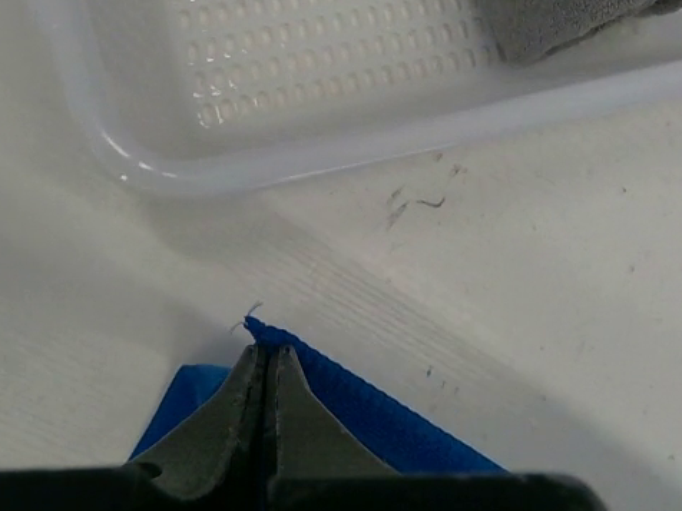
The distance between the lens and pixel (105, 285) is 26.4 cm.
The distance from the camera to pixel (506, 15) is 27.5 cm.
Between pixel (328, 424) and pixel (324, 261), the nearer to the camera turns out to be pixel (328, 424).
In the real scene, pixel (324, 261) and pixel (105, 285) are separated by 10.9 cm, point to point.
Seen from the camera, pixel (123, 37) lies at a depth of 26.6 cm.
